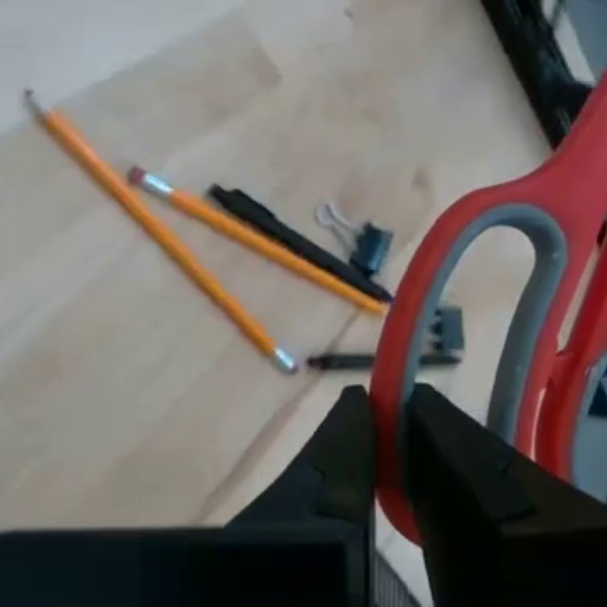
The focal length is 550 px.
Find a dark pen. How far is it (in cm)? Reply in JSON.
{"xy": [238, 203], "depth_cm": 30.2}
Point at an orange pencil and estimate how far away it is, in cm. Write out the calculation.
Pixel: (59, 127)
Endpoints: (26, 91), (294, 372)
Size in the image = √((294 − 26)² + (372 − 91)²) = 388 px
True size ≈ 19.0 cm
Distance from the camera = focal length × true size ÷ size in the image = 550 × 19.0 ÷ 388 = 26.9 cm
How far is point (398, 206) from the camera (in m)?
0.397
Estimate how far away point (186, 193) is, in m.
0.287
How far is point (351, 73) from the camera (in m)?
0.382
